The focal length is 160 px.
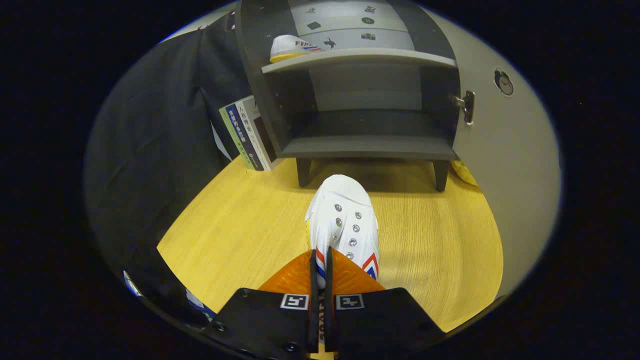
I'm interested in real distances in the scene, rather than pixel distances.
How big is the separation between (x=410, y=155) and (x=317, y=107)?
36.4 centimetres

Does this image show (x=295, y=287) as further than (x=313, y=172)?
No

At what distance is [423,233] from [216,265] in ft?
1.348

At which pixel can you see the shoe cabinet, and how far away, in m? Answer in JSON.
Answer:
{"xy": [364, 148], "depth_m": 0.254}

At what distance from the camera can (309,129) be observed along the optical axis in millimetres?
364

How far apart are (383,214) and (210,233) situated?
40.3 centimetres

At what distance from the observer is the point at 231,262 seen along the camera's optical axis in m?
0.256

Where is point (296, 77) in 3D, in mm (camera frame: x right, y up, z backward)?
(-68, 305, -311)

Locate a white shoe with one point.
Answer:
[345,219]

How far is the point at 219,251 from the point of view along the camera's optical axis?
280mm

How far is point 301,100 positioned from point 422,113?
325mm

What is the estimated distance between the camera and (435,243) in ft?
0.688

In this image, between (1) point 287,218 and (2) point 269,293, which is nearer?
(2) point 269,293

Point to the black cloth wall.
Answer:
[160, 140]

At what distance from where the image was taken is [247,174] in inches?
18.87

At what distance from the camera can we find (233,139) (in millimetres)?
416

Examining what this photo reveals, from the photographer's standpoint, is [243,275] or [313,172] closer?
[243,275]

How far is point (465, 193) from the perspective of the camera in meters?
0.262

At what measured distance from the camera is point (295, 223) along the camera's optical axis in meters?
0.304

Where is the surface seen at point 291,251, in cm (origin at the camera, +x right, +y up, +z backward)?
(-5.6, -12.8, -25.9)
